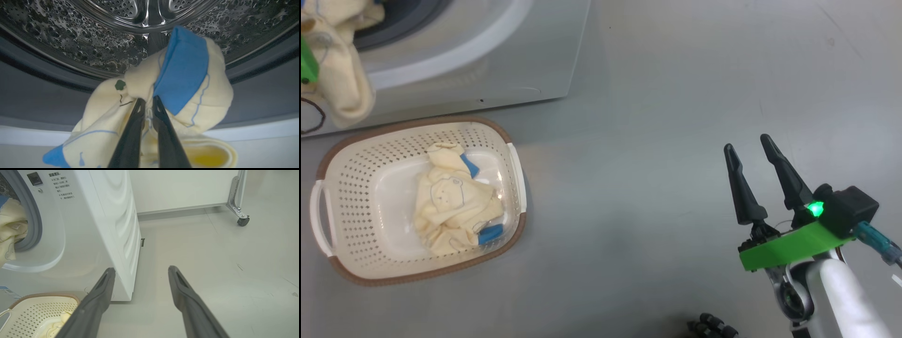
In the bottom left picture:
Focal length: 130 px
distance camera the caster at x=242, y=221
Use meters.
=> 0.804 meters
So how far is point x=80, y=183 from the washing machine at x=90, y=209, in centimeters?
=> 5.0 centimeters
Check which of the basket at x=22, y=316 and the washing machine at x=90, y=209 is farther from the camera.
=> the basket
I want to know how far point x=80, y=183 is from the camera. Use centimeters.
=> 22.4 centimeters
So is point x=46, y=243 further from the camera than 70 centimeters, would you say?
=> no
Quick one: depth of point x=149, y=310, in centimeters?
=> 50.9 centimeters
